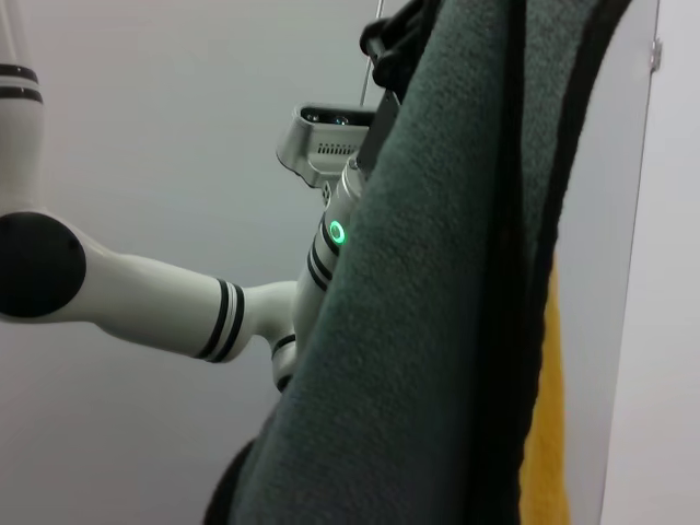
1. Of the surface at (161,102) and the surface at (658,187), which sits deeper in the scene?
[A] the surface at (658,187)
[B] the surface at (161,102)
A
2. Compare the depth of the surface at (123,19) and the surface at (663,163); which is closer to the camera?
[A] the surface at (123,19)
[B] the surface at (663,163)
A
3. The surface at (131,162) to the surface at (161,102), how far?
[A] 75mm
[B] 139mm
A
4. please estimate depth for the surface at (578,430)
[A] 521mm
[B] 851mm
B
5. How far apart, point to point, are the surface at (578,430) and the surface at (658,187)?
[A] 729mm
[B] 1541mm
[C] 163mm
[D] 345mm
D
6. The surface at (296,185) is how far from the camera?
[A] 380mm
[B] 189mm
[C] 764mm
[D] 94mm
C
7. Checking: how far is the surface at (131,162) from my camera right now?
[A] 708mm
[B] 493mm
A
